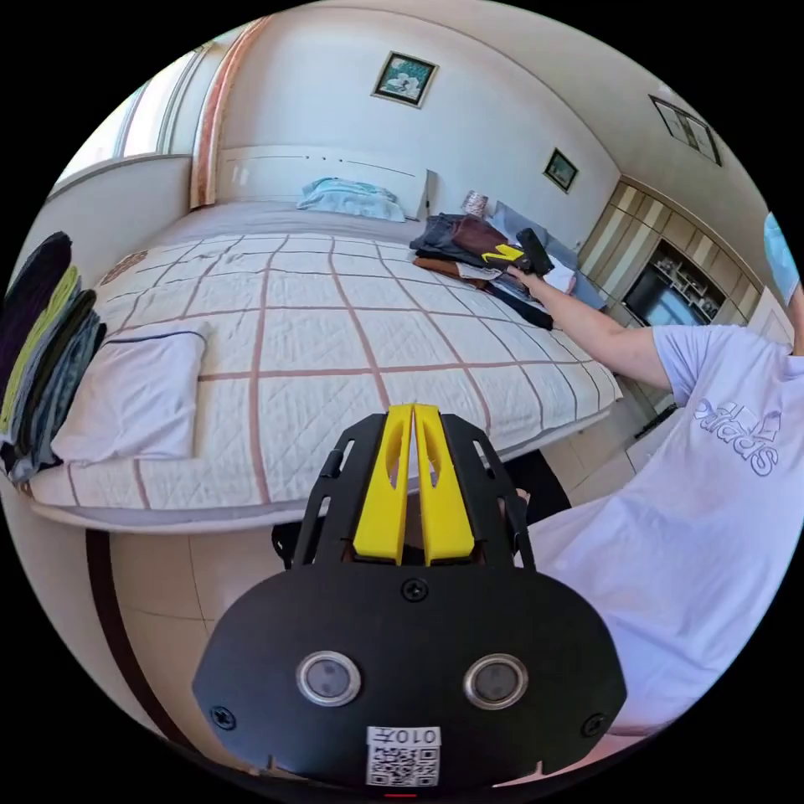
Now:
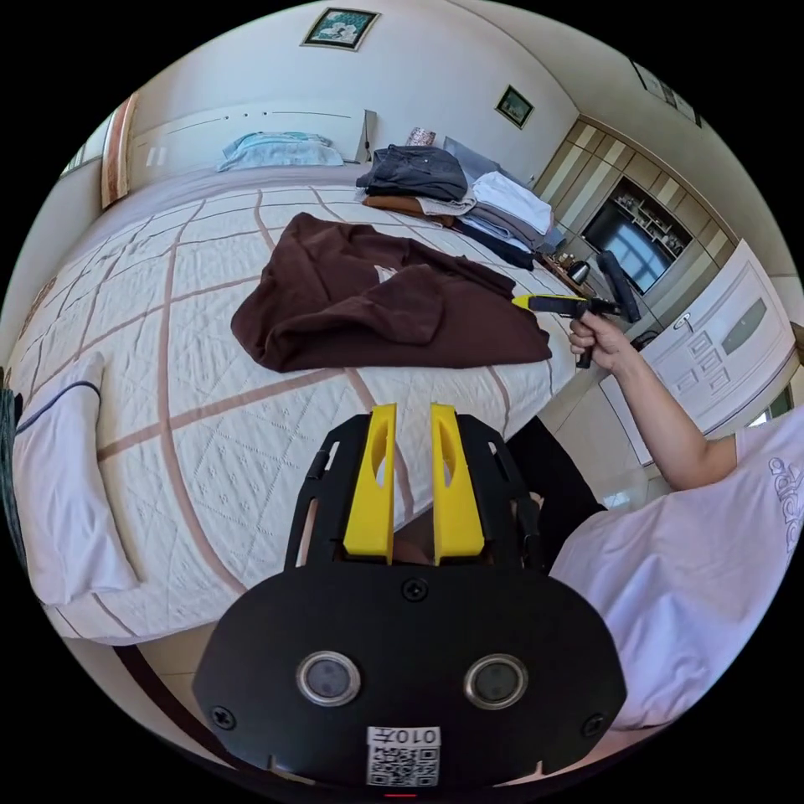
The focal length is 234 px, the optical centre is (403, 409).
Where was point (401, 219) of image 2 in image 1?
[441, 279]
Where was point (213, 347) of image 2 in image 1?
[294, 342]
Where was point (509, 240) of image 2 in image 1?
[531, 303]
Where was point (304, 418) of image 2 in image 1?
[340, 390]
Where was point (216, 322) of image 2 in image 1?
[297, 328]
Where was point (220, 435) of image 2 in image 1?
[289, 387]
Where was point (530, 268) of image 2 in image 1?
[549, 328]
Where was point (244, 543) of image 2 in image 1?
[281, 448]
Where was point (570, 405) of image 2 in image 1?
[590, 467]
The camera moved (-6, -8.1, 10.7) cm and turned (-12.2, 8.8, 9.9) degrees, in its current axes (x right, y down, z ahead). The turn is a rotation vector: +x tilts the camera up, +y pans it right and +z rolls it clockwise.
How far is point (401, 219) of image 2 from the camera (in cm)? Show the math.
In image 1: (441, 279)
Lens distortion: too large to triangulate
Estimated depth ≈ 53.6 cm
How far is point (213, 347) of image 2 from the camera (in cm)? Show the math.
In image 1: (294, 342)
Lens distortion: too large to triangulate
Estimated depth ≈ 18.5 cm
